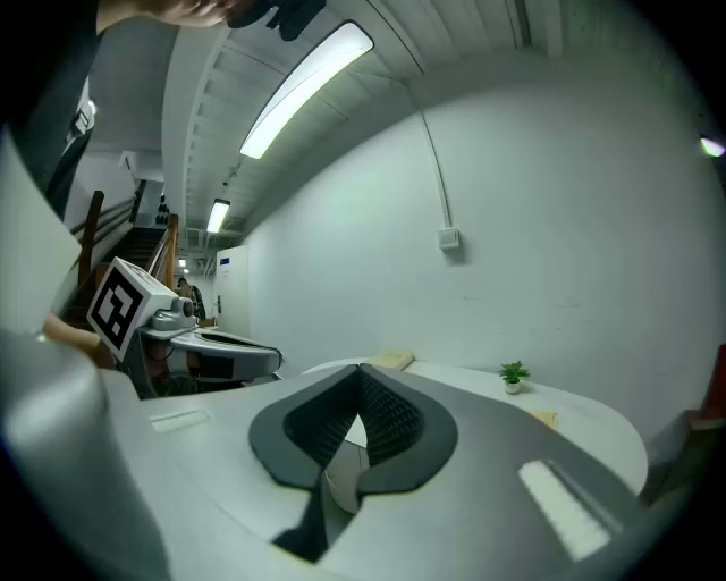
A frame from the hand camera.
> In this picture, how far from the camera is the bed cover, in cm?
Not in frame.
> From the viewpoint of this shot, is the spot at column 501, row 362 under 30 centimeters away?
No.
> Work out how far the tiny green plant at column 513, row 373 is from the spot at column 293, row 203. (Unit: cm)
209.0
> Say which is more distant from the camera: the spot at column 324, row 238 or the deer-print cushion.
Not in frame.
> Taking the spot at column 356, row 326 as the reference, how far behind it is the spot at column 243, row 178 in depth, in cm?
65.6
